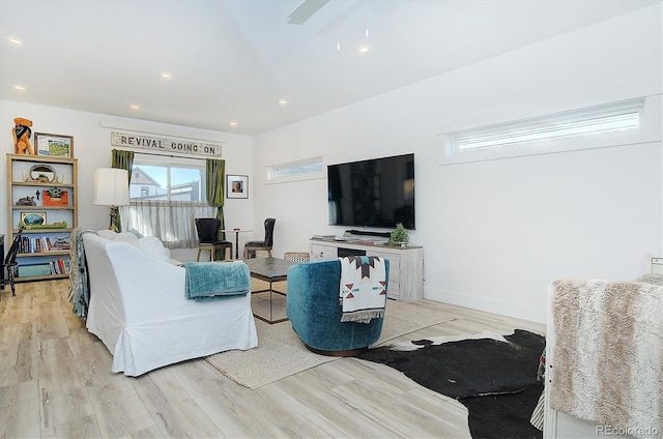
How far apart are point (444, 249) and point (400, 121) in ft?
5.85

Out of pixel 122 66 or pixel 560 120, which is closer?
pixel 560 120

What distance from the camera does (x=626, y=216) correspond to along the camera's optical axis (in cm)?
312

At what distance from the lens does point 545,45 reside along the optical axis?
11.6ft

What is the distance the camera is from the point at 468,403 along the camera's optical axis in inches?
81.7

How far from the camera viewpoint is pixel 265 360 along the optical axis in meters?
2.62

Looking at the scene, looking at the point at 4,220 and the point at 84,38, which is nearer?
the point at 84,38

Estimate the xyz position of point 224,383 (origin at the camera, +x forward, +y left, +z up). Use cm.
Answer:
(228, 66, -101)

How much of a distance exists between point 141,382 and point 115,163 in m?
5.02

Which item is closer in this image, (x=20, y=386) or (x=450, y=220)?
(x=20, y=386)

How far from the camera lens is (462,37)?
3482 mm

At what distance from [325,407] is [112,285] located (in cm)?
165

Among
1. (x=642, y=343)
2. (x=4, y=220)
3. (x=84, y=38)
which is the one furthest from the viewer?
(x=4, y=220)

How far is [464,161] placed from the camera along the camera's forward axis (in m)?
4.20

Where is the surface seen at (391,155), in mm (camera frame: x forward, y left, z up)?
(5035, -811, 867)

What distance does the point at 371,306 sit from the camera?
2617 millimetres

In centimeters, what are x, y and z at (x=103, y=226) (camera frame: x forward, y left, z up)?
(638, 394, -12)

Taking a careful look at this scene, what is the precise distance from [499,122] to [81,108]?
615cm

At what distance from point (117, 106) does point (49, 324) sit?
144 inches

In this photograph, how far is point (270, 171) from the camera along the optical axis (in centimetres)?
757

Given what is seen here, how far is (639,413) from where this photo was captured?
3.93 ft

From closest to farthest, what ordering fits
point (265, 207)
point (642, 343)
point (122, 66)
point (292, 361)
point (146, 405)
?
1. point (642, 343)
2. point (146, 405)
3. point (292, 361)
4. point (122, 66)
5. point (265, 207)

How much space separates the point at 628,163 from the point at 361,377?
9.28 ft
